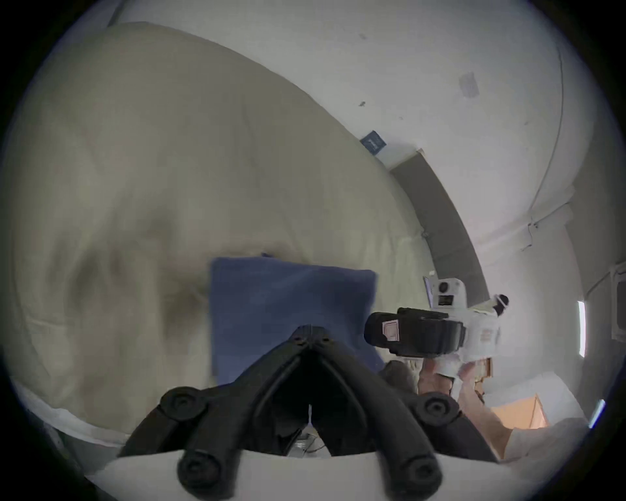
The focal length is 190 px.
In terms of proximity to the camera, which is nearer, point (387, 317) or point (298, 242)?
point (387, 317)

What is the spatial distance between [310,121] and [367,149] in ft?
2.809

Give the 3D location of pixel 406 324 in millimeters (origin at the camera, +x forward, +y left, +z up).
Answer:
(151, -88, -68)

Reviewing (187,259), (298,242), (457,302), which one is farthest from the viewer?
(298,242)

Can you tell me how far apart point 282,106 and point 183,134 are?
0.387m

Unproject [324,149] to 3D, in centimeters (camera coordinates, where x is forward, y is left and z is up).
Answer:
(49.6, -3.4, 30.3)

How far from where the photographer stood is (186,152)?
0.175m

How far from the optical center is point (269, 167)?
0.918ft

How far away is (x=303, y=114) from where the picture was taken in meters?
0.524

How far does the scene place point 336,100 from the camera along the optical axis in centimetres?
85.2

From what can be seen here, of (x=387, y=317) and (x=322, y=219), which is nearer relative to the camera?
(x=387, y=317)

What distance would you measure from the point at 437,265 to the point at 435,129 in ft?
3.444

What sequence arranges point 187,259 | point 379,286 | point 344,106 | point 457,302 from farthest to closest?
point 344,106
point 379,286
point 457,302
point 187,259

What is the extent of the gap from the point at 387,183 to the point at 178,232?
1060 mm

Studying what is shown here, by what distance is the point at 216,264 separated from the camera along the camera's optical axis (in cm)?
16.1

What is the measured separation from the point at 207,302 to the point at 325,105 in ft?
3.883

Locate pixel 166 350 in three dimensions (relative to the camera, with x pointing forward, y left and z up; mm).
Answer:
(103, 118, -80)

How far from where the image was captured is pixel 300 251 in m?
0.260

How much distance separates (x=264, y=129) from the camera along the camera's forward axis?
1.034ft

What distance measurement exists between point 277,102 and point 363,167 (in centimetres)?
45.3

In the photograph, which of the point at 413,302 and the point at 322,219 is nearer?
the point at 322,219

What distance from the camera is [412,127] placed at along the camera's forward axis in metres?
1.031

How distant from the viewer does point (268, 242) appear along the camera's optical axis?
0.225m
